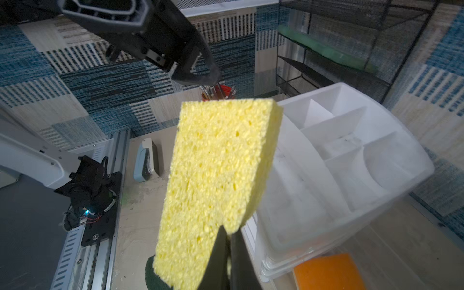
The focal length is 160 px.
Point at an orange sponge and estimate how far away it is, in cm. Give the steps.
Pixel: (331, 272)
Opposite edges: (293, 271), (358, 271)
Size in the image = 358 - 293 = 65 px
Physical size ≈ 11.7 cm
Depth = focal length · physical size / size in the image = 160 · 11.7 / 65 = 28.8 cm
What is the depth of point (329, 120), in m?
0.24
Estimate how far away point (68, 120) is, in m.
0.60
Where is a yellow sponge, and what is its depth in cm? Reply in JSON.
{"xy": [228, 132], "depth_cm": 9.9}
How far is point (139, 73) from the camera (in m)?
0.59
